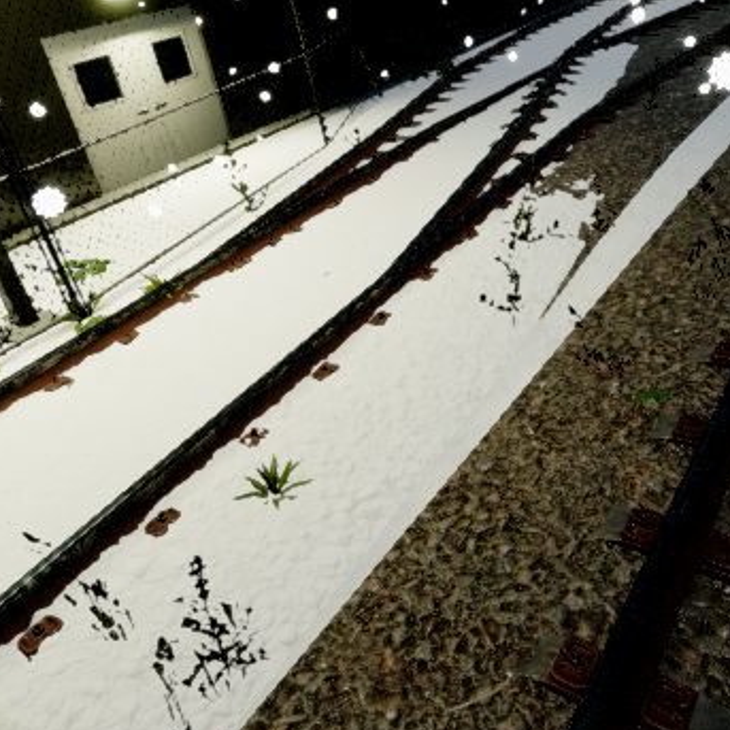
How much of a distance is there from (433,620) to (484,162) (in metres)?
5.40

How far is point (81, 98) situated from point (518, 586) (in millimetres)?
10654

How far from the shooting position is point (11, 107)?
9.79m

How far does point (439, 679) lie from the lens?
262cm

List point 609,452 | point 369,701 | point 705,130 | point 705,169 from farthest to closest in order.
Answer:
point 705,130
point 705,169
point 609,452
point 369,701

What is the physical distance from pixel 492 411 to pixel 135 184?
9.35m

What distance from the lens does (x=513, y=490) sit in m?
3.41

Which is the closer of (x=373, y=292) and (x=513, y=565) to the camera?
(x=513, y=565)

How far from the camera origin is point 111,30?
35.4 feet

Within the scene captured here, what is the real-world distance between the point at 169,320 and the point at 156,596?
3134 mm

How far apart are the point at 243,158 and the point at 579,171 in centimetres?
667

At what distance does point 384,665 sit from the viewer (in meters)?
2.77

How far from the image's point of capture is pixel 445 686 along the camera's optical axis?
2588mm

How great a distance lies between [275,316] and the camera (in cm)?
547

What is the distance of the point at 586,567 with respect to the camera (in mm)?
2840

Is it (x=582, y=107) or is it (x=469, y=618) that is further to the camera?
(x=582, y=107)

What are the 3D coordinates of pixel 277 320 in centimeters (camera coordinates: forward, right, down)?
(539, -69, -37)

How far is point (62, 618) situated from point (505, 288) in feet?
11.7

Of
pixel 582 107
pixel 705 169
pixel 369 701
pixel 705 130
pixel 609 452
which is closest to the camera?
pixel 369 701

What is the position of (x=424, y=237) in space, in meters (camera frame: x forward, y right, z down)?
(5.77, 0.51, -1.11)

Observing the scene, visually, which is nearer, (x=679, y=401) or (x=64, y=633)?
(x=64, y=633)

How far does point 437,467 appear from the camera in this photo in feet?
12.4

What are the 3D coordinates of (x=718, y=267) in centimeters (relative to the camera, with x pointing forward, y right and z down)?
(456, 239, -68)
